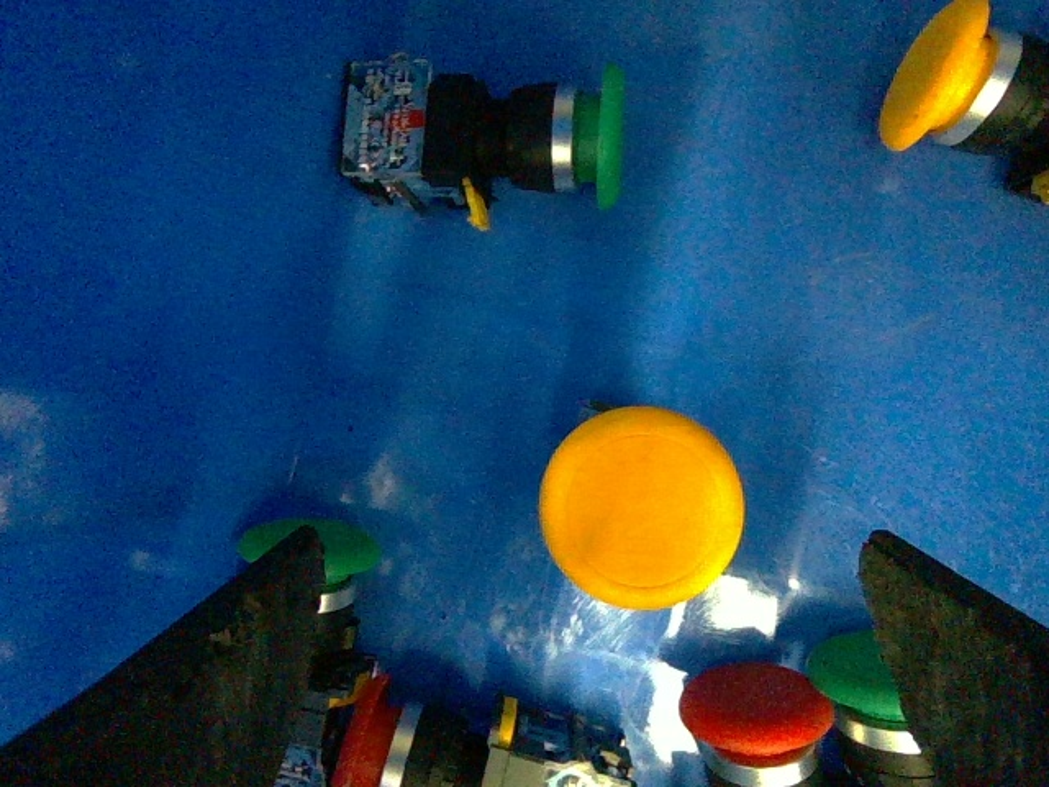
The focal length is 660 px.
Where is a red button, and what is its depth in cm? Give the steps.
Location: (758, 709)
Endpoints: (684, 724), (831, 724)
Size in the image = 831 - 684 = 147 px
True size ≈ 3.4 cm
Distance from the camera = focal length × true size / size in the image = 660 × 3.4 / 147 = 15.3 cm
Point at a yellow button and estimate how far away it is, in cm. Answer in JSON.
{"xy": [640, 509], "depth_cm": 11.7}
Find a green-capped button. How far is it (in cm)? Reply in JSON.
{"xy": [492, 133], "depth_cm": 16.3}
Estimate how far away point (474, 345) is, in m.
0.191
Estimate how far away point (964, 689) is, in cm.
7.8
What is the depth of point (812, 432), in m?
0.183
